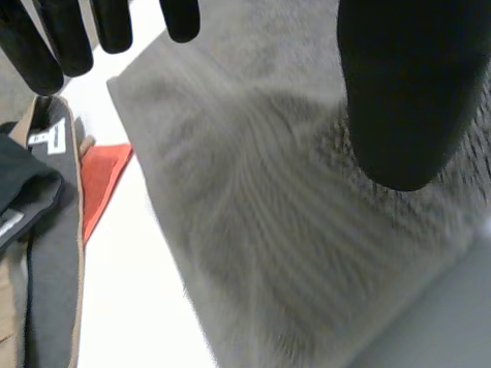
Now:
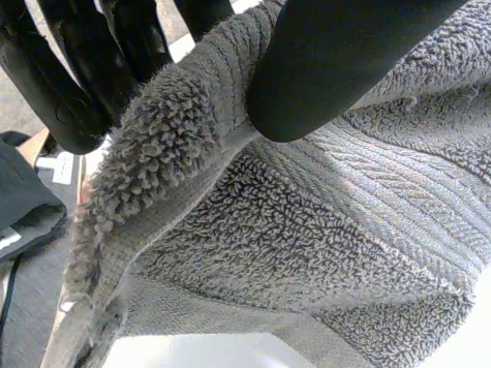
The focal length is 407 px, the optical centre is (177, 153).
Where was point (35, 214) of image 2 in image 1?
[34, 190]
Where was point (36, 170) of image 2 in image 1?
[29, 148]
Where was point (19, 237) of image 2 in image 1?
[21, 216]
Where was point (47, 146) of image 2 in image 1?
[40, 124]
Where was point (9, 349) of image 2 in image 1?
[42, 327]
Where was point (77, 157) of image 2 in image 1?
[69, 124]
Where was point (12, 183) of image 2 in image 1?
[3, 166]
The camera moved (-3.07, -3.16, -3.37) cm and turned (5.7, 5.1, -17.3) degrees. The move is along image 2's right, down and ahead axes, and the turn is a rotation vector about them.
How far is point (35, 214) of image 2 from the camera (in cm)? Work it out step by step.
Match in image 1: (34, 190)
Lens distortion: small
With the camera's turn undone = (34, 190) rotated by (-5.7, -5.1, 17.3) degrees = (-20, 181)
Shift in x = -20 - 35 = -55 px
Pixels from centre = -20 - 177 = -197 px
Depth = (focal length · move right - pixels from centre · move ahead) / shift = (407 · (-3.07) - (-197) · (-3.37)) / (-55) = (-1249.49 - 663.89) / (-55) = -1913.38 / (-55) = 34.8 cm
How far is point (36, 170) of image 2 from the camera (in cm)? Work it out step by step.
Match in image 1: (29, 148)
Lens distortion: small
With the camera's turn undone = (29, 148) rotated by (-5.7, -5.1, 17.3) degrees = (-10, 138)
Shift in x = -10 - 36 = -46 px
Pixels from centre = -10 - 177 = -187 px
Depth = (focal length · move right - pixels from centre · move ahead) / shift = (407 · (-3.07) - (-187) · (-3.37)) / (-46) = (-1249.49 - 630.19) / (-46) = -1879.68 / (-46) = 40.9 cm
